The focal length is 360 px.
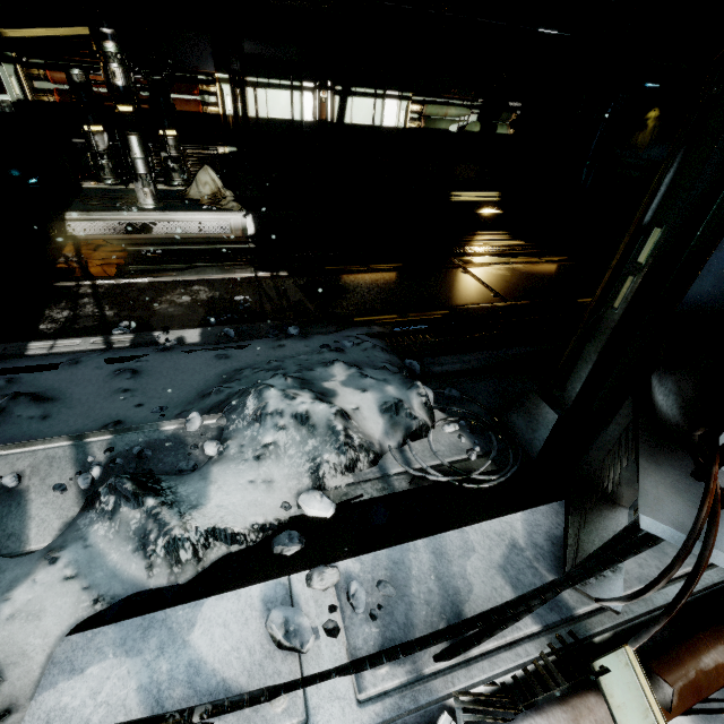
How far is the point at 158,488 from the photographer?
1895mm

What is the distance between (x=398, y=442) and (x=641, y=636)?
1.47m

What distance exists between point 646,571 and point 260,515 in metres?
2.02

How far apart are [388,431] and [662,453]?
1.45 metres

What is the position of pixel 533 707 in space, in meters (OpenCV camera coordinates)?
(0.66, 1.33, 1.40)

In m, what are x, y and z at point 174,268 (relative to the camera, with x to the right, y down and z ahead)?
(-2.90, -1.45, 5.61)

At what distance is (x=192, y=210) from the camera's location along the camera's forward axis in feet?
21.5

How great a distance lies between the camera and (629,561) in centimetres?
191

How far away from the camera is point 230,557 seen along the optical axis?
1.78 meters

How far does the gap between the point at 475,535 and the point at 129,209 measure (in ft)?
24.0

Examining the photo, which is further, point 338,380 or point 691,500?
point 338,380

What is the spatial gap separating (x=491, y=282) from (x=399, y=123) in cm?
487

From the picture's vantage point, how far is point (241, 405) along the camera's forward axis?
8.14ft

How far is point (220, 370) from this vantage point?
11.6 ft

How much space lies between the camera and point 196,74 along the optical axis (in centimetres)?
697

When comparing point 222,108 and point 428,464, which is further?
point 222,108

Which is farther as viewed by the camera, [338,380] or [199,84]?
[199,84]

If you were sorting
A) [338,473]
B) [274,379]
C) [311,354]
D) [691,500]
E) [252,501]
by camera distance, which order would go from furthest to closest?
1. [311,354]
2. [274,379]
3. [338,473]
4. [252,501]
5. [691,500]

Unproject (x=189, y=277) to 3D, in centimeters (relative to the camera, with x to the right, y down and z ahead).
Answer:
(-251, -123, 527)

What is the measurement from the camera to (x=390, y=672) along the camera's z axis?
57.7 inches

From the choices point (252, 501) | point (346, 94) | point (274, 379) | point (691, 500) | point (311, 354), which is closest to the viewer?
point (691, 500)

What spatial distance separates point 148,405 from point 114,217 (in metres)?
4.87

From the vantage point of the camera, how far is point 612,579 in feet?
5.73
